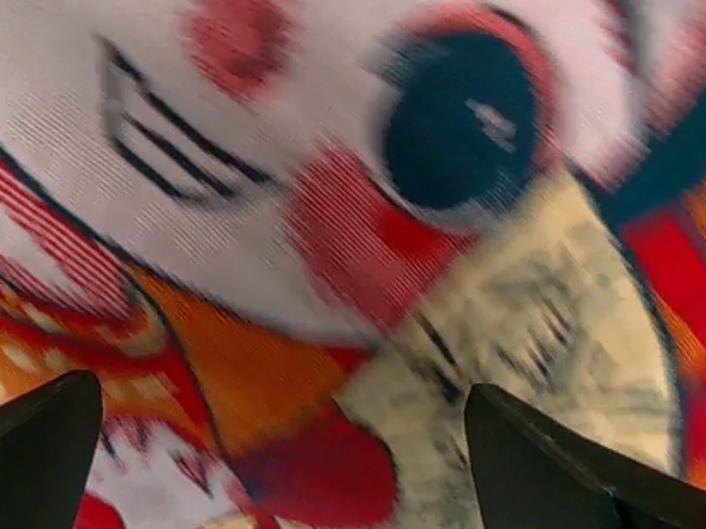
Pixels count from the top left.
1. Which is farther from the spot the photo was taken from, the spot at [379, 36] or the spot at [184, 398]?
The spot at [184, 398] is more distant.
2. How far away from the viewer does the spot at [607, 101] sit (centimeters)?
15.4 cm from the camera.
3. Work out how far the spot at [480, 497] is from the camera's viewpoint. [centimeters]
It's roughly 13.4 cm from the lens.
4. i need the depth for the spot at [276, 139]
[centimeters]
About 14.6 cm.
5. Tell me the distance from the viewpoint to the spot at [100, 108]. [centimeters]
Looks like 14.2 cm.
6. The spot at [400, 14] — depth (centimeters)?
The depth is 14.4 cm.
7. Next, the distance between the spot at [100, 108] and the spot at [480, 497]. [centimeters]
Around 11.3 cm.
